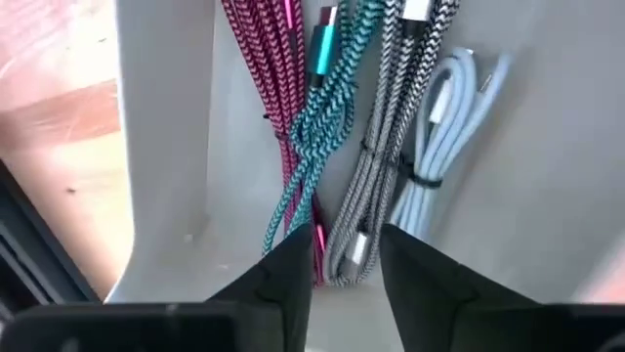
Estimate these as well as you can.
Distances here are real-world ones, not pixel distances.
Point 423,312 and point 519,45 sit about 11 centimetres from each other.
The distance between the lens and point 5,211 is 20 centimetres.
From point 327,189 to point 5,211 it is 21 centimetres.
The estimated depth of point 423,312 from the camera is 7 centimetres.
Of the two, point 4,154 and point 71,64, the one nearest the camera is point 71,64.
